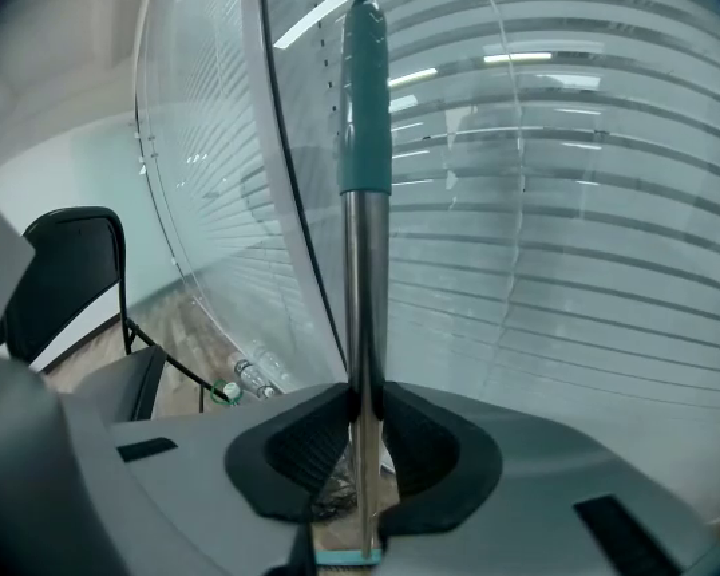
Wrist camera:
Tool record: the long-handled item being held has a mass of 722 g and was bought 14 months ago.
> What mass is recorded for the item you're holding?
722 g
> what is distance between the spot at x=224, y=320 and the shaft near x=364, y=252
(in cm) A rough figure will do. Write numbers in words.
One hundred twenty centimetres.
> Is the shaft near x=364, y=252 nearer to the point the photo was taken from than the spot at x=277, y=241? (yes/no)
Yes.
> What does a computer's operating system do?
It manages the hardware and lets other programs run.
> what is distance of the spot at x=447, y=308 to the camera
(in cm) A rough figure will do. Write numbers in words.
Seventeen centimetres.
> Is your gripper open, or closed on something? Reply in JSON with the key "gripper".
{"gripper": "closed"}
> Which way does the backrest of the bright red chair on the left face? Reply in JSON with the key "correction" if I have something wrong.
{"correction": "The chair on the left is black, not bright red."}
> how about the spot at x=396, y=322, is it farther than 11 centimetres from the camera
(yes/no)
Yes.
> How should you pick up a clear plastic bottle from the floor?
Gently, without crushing it.
